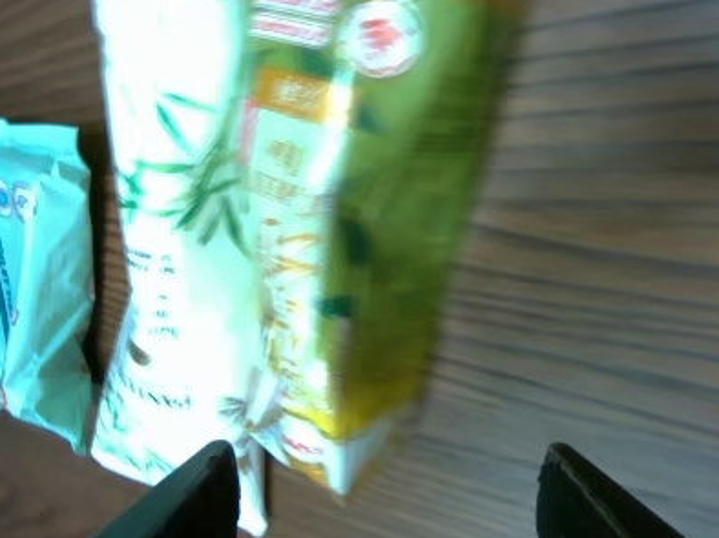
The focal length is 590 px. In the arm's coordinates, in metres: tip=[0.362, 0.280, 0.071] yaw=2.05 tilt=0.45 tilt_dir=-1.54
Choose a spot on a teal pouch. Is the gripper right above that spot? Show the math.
Teal pouch: pixel (11, 175)
Where the gripper would land: (503, 320)
Error right in the image ≈ -0.170 m
Error up in the image ≈ 0.035 m
Image right, in the arm's axes = (cos(yaw), sin(yaw)) = (cos(2.05), sin(2.05)) = (-0.461, 0.887)
Image up, in the arm's axes = (-sin(yaw), cos(yaw)) = (-0.887, -0.461)
Move = error right × image right + error up × image up = -0.170 × (-0.461, 0.887) + 0.035 × (-0.887, -0.461) = (0.047, -0.167) m
New position = tip + move = (0.362, 0.280) + (0.047, -0.167) = (0.409, 0.113) m
Distance to move = √(0.047² + (-0.167)²) = 0.173 m
Lined up (within 0.02 m)? 0.173 ≥ 0.02, so no
